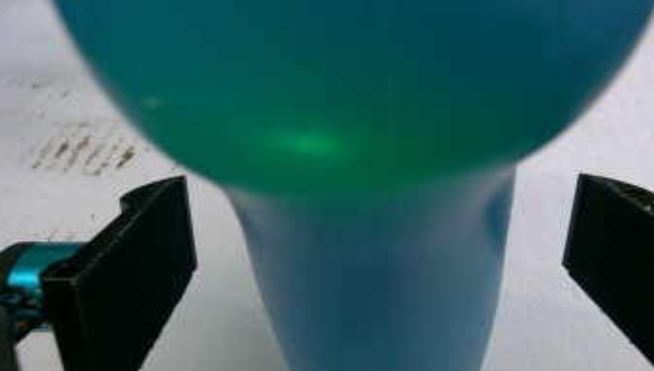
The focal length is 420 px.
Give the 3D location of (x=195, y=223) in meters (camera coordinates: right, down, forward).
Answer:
(-0.063, 0.018, 0.204)

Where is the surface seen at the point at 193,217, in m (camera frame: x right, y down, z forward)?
(-0.065, 0.015, 0.206)

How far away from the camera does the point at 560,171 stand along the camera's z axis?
0.642ft

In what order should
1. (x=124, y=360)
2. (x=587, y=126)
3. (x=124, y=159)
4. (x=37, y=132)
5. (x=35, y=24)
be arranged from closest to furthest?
1. (x=124, y=360)
2. (x=587, y=126)
3. (x=124, y=159)
4. (x=37, y=132)
5. (x=35, y=24)

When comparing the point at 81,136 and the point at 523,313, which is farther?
the point at 81,136

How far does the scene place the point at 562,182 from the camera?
0.628 feet

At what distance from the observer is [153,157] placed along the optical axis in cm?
23.6

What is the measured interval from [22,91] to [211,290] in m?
0.235

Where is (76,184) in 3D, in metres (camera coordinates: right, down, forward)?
(-0.137, -0.001, 0.231)

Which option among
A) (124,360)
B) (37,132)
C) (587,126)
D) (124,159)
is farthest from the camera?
(37,132)

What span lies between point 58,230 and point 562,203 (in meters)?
0.240

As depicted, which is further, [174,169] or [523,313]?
[174,169]

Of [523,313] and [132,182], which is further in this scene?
[132,182]

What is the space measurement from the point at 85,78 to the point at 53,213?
4.95 inches

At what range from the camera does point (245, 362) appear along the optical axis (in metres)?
0.159

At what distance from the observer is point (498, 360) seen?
148mm

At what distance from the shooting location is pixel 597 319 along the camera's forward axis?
152mm

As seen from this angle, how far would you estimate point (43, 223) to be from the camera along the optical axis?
215mm

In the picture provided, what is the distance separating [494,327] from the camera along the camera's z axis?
155 millimetres

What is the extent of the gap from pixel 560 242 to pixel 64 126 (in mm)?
286

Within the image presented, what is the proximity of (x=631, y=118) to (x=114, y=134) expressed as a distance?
0.289 meters

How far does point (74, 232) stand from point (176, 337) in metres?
0.085

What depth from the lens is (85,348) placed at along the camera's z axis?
64 mm
